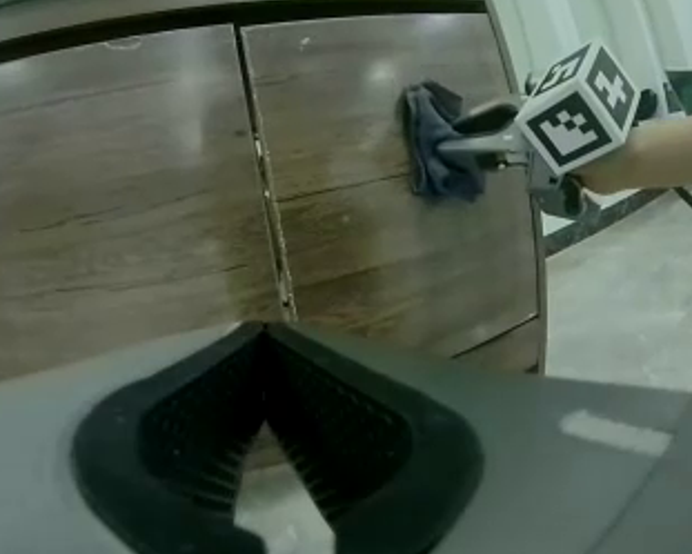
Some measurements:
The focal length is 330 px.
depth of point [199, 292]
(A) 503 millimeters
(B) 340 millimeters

B

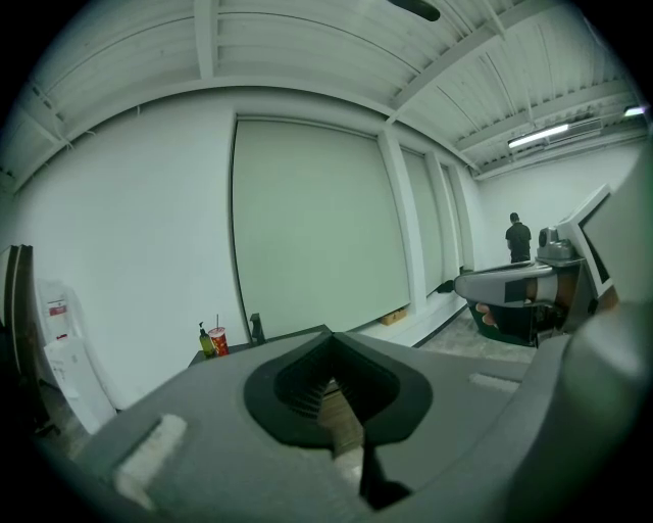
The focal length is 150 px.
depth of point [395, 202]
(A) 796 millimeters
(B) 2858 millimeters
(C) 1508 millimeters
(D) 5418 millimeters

C

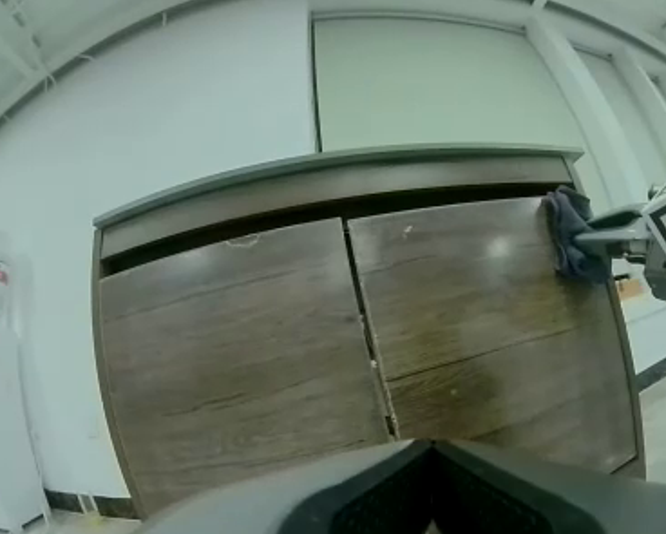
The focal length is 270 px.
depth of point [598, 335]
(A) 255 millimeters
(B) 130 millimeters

A

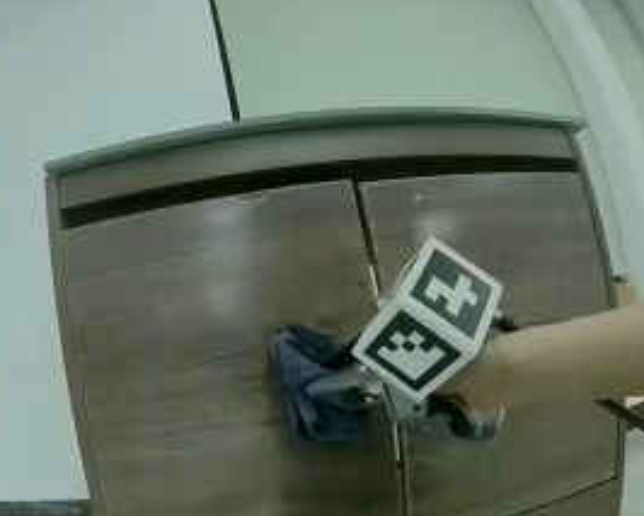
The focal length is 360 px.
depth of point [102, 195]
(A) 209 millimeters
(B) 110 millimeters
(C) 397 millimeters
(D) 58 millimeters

C

